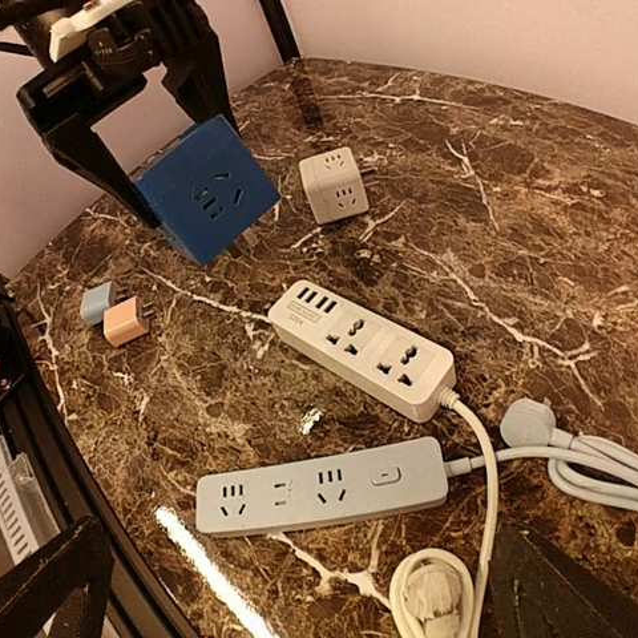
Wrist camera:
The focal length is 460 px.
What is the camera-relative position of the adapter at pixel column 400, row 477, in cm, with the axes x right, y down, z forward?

(6.3, 10.0, 27.2)

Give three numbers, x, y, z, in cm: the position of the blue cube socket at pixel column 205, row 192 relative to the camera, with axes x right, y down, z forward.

(-4.9, -6.6, 22.5)

